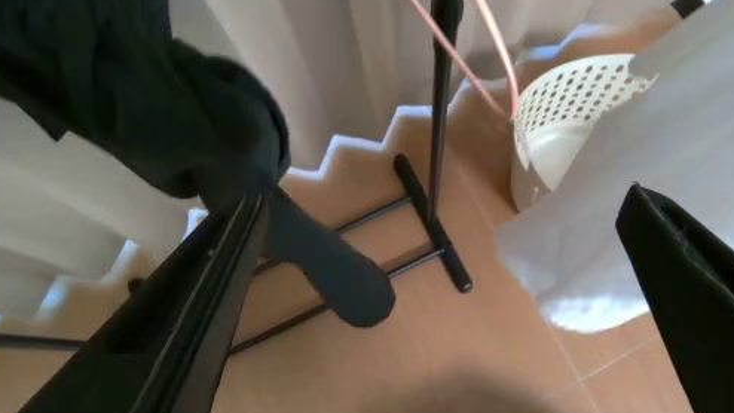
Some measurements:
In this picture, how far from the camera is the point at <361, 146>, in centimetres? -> 138.0
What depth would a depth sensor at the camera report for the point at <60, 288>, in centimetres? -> 133.4
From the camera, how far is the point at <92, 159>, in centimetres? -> 94.4
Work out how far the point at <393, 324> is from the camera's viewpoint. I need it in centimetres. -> 119.8
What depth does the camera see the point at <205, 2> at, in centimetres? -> 73.5
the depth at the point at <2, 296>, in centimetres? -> 121.1
